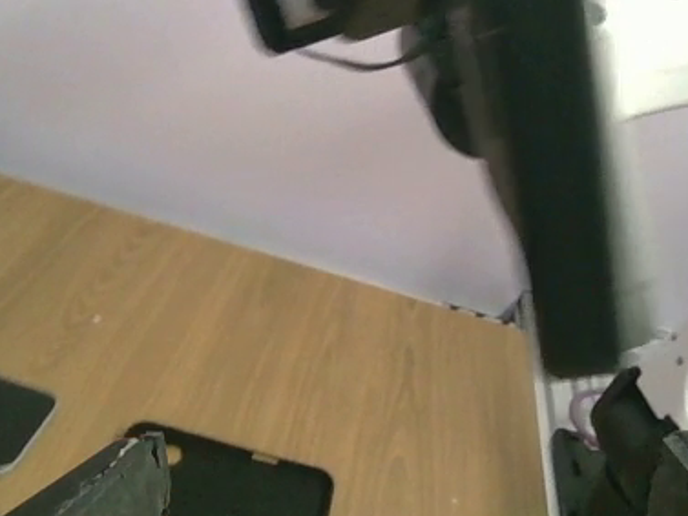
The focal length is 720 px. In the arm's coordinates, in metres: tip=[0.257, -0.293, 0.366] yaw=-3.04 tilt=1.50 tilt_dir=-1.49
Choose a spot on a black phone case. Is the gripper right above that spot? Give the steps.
Black phone case: at (241, 502)
Going straight down, the gripper lands: below the image
Gap right in the image: about -0.013 m
Gap up in the image: about 0.259 m
Image right, in the arm's axes = (cos(yaw), sin(yaw)) = (cos(-3.04), sin(-3.04)) = (-0.995, -0.101)
Image up, in the arm's axes = (-sin(yaw), cos(yaw)) = (0.101, -0.995)
Move = gap right * image right + gap up * image up = -0.013 * (-0.995, -0.101) + 0.259 * (0.101, -0.995) = (0.039, -0.256) m
New position = tip + move = (0.257, -0.293) + (0.039, -0.256) = (0.296, -0.549) m
Distance to move = sqrt(0.039^2 + (-0.256)^2) = 0.259 m
Lined up (within 0.02 m)? 0.259 >= 0.02, so no
